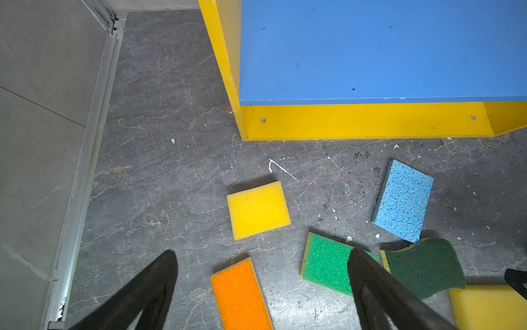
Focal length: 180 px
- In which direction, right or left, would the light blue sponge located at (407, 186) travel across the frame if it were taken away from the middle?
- right
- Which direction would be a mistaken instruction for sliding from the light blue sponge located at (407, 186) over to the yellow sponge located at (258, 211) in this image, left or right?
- right
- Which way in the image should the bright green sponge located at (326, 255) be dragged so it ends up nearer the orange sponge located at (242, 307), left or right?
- left
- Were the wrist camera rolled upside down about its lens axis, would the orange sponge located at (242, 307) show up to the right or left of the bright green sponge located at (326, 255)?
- right
